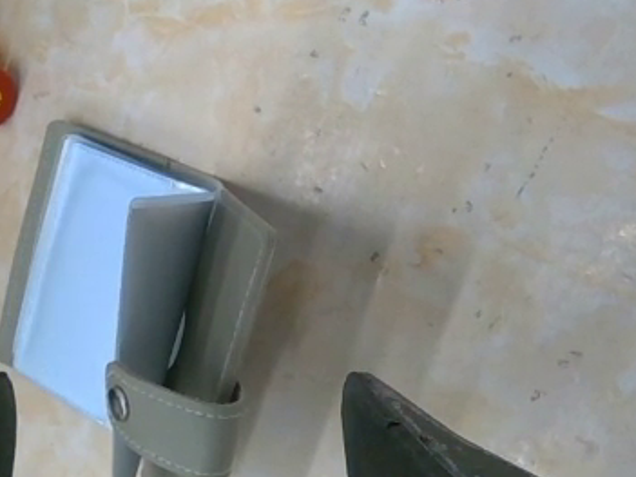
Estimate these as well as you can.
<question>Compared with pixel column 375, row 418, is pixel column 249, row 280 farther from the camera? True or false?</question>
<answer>True</answer>
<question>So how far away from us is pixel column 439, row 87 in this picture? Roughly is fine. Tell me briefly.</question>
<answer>I'd say 238 mm.</answer>
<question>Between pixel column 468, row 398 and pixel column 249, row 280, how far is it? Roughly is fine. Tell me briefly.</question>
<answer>Just about 71 mm.</answer>
